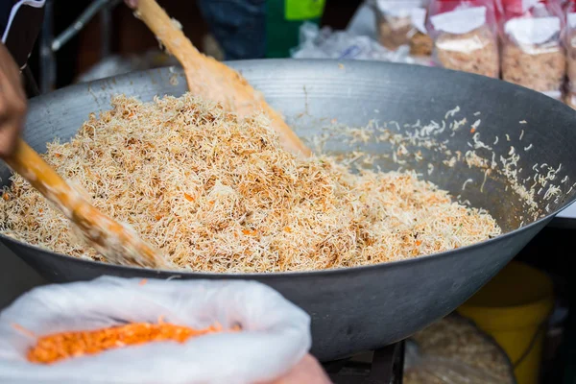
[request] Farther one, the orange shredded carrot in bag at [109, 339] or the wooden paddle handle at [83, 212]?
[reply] wooden paddle handle
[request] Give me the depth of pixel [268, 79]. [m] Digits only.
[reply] 1.65
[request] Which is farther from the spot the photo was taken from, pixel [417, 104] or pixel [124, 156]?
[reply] pixel [417, 104]
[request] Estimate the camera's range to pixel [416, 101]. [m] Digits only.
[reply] 1.61
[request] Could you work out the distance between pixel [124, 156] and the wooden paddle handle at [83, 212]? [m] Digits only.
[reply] 0.26
